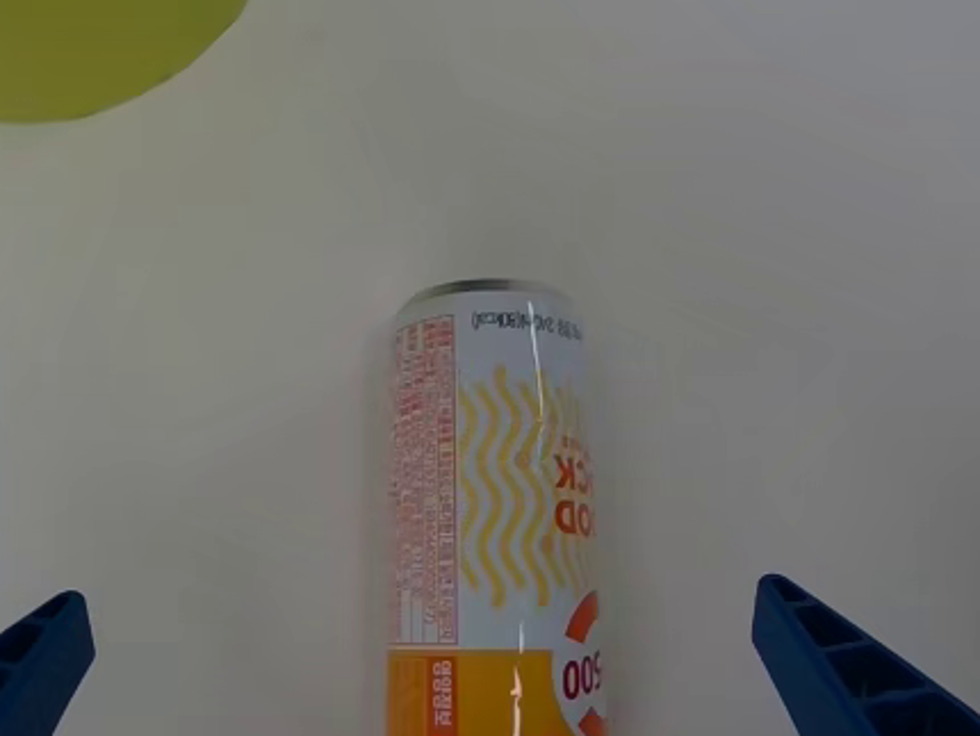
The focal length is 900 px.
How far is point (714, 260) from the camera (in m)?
0.266
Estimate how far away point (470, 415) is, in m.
0.210
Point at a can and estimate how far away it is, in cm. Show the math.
Pixel: (497, 579)
Endpoints: (390, 579), (600, 579)
Size in pixels = 600 - 390 = 210 px
Actual size: about 4.9 cm
Depth = focal length * actual size / size in pixels = 900 * 4.9 / 210 = 21.0 cm
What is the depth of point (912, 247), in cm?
25.9
